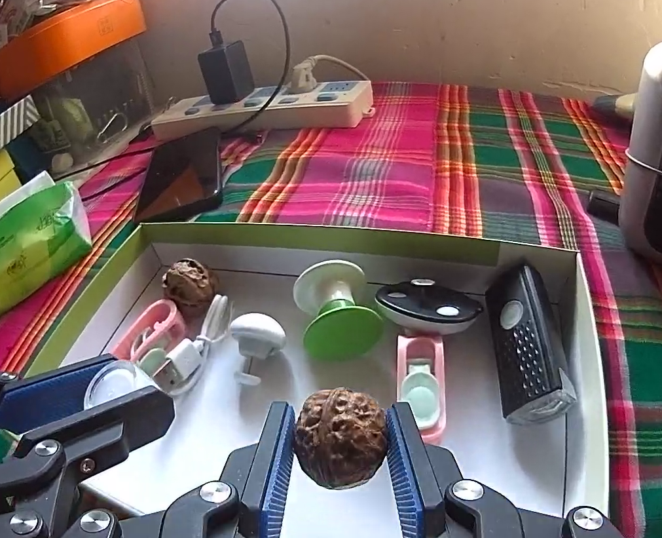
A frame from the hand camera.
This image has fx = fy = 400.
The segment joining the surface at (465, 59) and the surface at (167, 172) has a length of 36.8 centimeters.
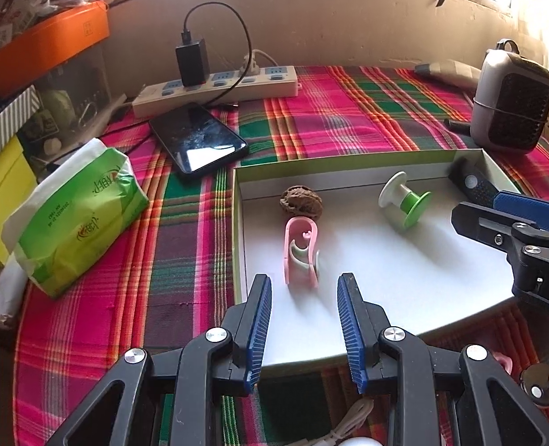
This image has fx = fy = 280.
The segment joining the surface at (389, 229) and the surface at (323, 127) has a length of 15.7 centimeters.
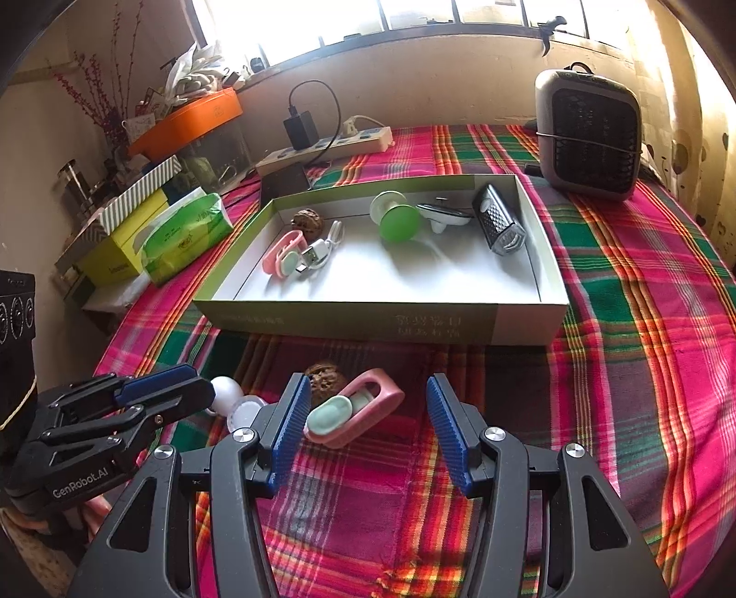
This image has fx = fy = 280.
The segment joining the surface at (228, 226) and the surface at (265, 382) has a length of 24.7 centimeters.
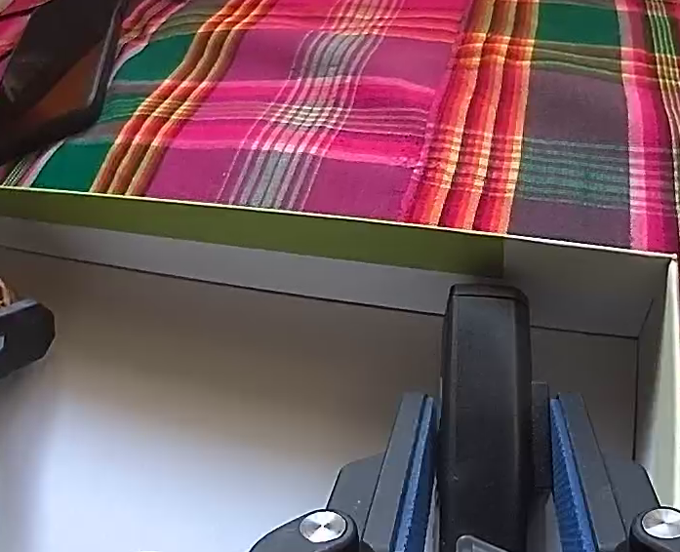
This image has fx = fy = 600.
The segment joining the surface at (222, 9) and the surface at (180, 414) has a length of 21.7 centimeters.
